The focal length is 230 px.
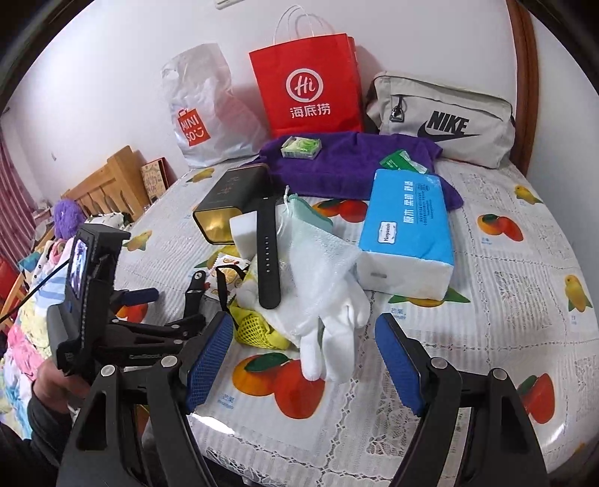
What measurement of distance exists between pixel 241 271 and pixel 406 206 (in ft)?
0.62

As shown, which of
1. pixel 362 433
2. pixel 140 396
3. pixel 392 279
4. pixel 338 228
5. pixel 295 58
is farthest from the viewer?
pixel 295 58

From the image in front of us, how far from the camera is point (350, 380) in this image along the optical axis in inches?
6.54

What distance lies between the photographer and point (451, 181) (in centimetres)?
33.0

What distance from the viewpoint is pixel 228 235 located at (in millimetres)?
304

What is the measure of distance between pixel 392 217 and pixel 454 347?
134 millimetres

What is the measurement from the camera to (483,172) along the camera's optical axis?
13.56 inches

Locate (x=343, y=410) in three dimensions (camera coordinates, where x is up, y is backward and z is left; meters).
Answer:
(-0.121, -0.149, -0.030)

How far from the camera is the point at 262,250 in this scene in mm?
229

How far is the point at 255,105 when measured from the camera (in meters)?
0.55

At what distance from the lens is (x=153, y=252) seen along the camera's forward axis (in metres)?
0.34

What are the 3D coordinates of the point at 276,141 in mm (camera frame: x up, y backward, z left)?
(265, -489, 66)

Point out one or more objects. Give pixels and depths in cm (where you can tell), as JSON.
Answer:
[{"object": "grey pouch", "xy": [441, 119], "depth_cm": 34.7}, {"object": "purple towel", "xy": [336, 165], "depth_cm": 41.6}, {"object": "red paper bag", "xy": [306, 86], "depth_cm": 41.5}, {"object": "white plastic bag", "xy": [202, 112], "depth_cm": 41.9}, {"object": "black watch band", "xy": [267, 255]}, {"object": "blue tissue pack", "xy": [408, 224], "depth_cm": 19.4}]

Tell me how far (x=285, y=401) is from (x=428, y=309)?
0.15m

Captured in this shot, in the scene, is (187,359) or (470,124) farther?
(470,124)

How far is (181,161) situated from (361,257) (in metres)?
0.88

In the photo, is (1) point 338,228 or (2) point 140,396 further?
(1) point 338,228

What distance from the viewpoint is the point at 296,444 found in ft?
0.44
